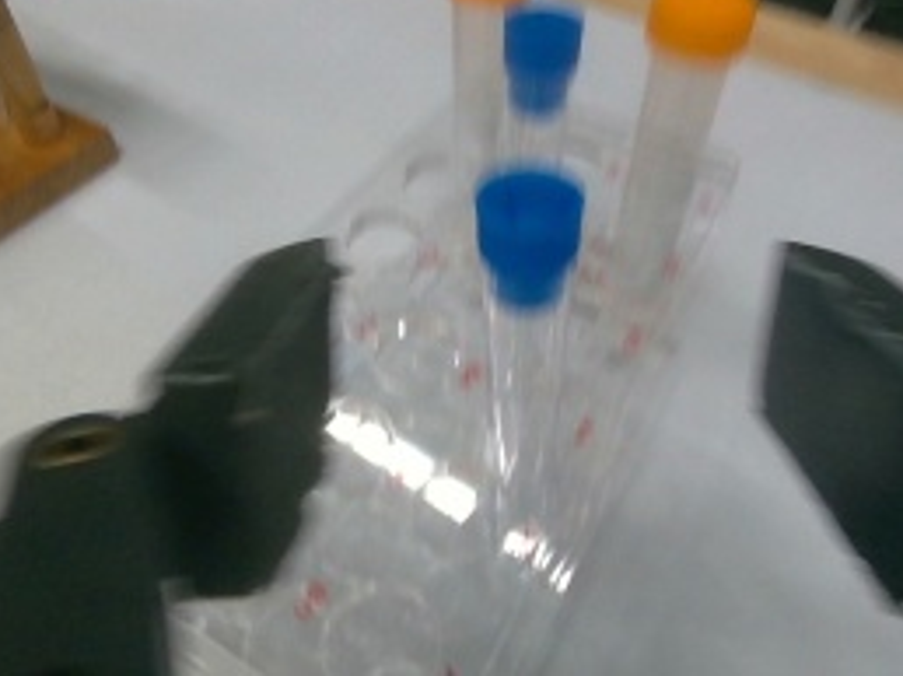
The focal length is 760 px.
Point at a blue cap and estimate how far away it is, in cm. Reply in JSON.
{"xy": [530, 197], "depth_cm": 11.2}
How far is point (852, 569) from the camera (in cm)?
19.1
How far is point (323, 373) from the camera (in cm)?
8.7
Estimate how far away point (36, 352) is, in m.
0.235
